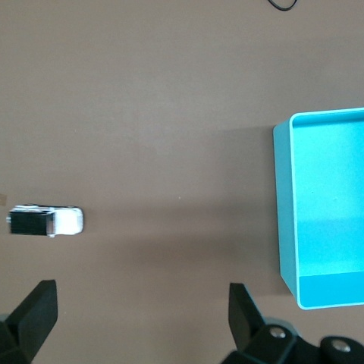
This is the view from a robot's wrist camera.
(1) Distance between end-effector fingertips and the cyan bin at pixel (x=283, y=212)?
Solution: Around 43.2 cm
